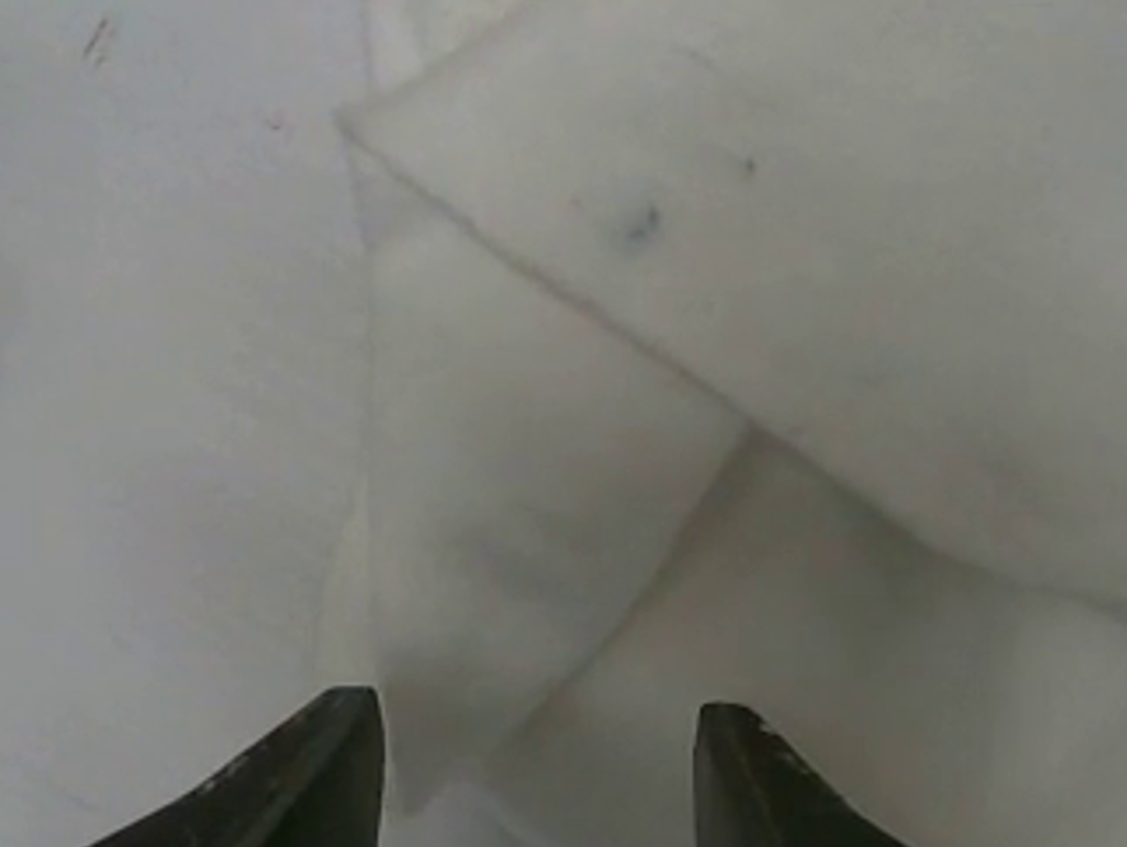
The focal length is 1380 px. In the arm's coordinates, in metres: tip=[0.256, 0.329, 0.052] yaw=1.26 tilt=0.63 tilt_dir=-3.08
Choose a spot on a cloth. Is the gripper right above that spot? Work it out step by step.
Cloth: at (1034, 470)
Where the gripper would land: (595, 656)
Error right in the picture ≈ 0.051 m
Error up in the picture ≈ 0.028 m
Picture right, in the arm's axes = (cos(yaw), sin(yaw)) = (cos(1.26), sin(1.26)) = (0.306, 0.952)
Picture up, in the arm's axes = (-sin(yaw), cos(yaw)) = (-0.952, 0.306)
Move = error right × picture right + error up × picture up = 0.051 × (0.306, 0.952) + 0.028 × (-0.952, 0.306) = (-0.011, 0.057) m
New position = tip + move = (0.256, 0.329) + (-0.011, 0.057) = (0.245, 0.386) m
Length of the move = √((-0.011)² + 0.057²) = 0.058 m
Lined up (within 0.02 m)? 0.058 ≥ 0.02, so no
